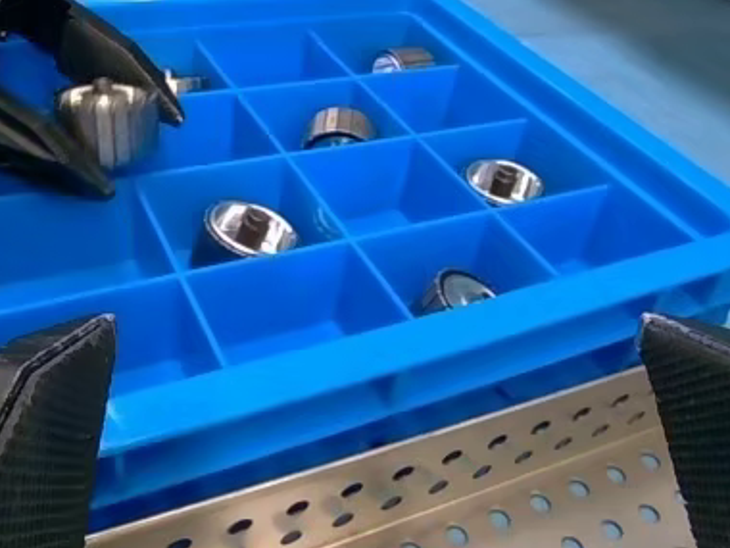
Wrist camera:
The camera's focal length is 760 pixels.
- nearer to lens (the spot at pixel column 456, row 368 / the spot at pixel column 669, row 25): the spot at pixel column 456, row 368
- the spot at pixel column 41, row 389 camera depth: 7.5 centimetres
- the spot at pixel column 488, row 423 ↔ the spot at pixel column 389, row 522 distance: 4.2 centimetres
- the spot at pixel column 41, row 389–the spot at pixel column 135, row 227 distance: 18.0 centimetres
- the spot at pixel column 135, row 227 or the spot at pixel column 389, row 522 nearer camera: the spot at pixel column 389, row 522
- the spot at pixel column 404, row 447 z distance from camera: 18.5 centimetres
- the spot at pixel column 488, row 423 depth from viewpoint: 19.8 centimetres
